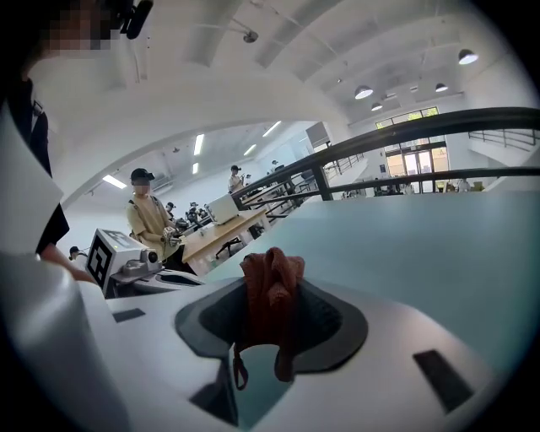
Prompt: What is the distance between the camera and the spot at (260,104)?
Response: ~222 cm

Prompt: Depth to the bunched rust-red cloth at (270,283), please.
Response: ~9 cm

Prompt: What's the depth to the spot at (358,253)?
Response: ~26 cm

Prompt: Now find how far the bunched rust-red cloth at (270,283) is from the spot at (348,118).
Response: ~791 cm

